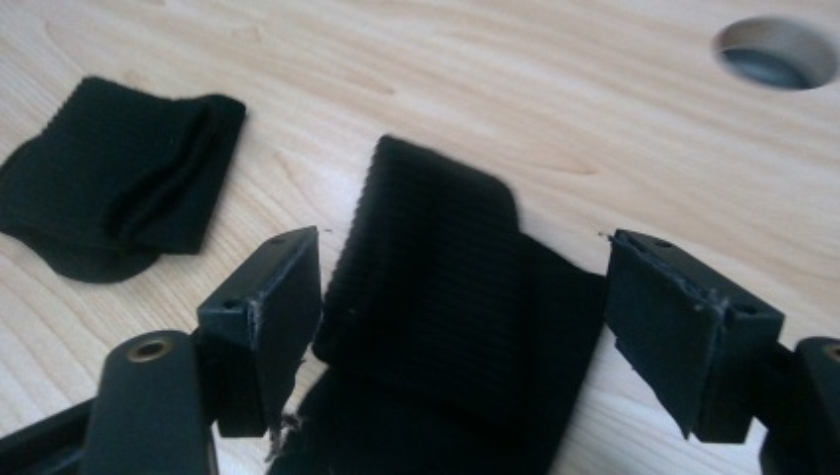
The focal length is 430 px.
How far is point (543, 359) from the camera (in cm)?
13.2
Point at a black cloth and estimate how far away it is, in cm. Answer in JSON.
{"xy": [111, 181], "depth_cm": 16.2}
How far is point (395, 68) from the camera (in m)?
0.214
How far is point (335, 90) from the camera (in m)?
0.210
